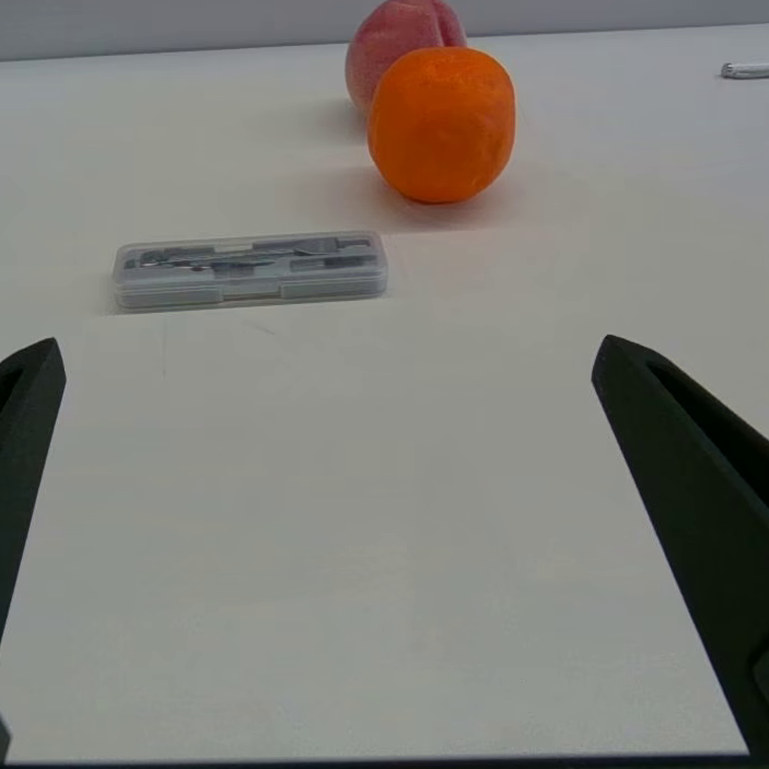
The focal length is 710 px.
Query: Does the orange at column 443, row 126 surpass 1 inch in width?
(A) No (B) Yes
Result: (B)
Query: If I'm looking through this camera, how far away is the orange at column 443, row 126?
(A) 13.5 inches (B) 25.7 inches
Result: (A)
